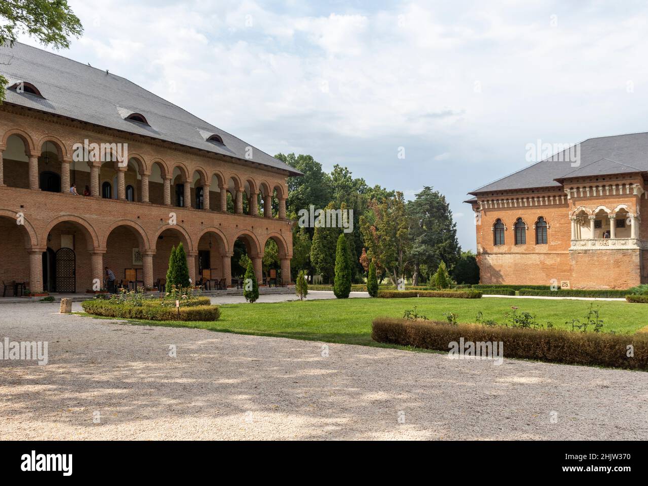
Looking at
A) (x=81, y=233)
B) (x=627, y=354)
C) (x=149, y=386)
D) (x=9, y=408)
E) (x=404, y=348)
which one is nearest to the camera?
(x=9, y=408)

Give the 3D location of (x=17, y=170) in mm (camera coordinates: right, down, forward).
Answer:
(-15169, -3585, 25428)

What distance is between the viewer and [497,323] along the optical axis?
13827 millimetres

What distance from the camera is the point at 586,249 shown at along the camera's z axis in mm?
35967

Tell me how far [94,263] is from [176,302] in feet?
40.1

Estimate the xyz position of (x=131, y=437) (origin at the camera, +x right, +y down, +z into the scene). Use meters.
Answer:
(-1.82, 1.84, 4.86)

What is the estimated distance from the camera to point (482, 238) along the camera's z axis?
42.3 m

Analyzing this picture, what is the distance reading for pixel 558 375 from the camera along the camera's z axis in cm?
785

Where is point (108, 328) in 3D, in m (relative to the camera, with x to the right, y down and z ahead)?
(-5.47, 2.17, 13.03)

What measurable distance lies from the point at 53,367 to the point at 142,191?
21.8 metres

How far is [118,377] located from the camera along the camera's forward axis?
7.46m

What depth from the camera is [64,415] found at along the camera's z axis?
18.3 feet

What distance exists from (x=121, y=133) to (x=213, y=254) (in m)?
11.2

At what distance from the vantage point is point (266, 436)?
481 centimetres

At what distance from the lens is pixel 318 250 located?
4631 cm

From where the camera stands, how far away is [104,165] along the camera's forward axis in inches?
1132

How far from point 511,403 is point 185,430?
3.76m

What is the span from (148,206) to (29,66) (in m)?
9.61

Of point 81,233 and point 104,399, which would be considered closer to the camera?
point 104,399

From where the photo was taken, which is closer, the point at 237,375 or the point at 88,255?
the point at 237,375

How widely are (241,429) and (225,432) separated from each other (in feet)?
0.53
